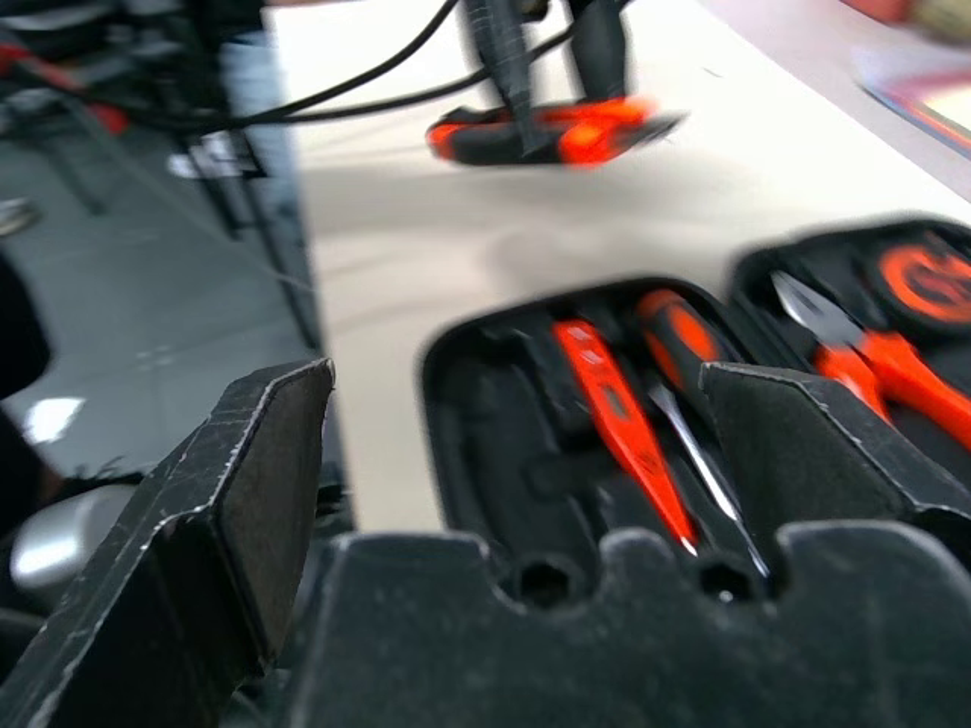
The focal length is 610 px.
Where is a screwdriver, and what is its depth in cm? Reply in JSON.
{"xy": [625, 431], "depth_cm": 23.3}
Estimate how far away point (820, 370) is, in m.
0.25
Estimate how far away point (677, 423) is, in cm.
23.9
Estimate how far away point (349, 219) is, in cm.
35.6
